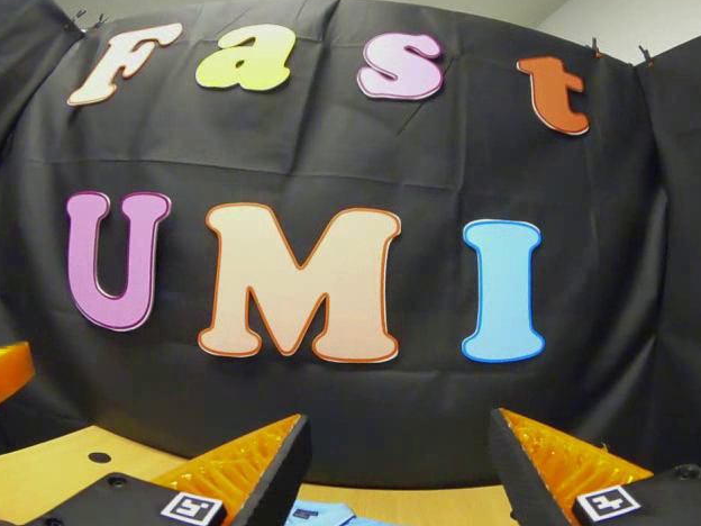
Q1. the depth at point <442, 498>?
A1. Looks like 562 millimetres.

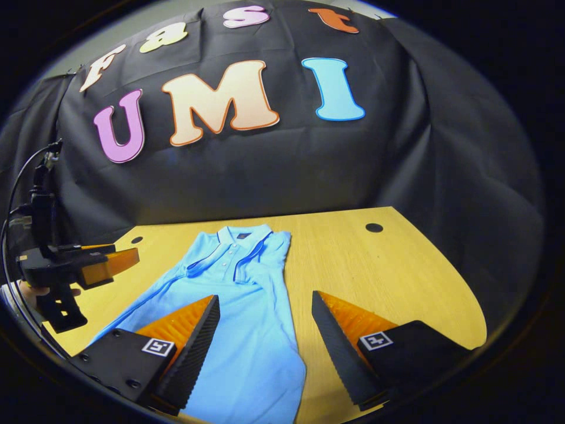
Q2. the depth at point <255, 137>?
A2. Looks like 534 millimetres.

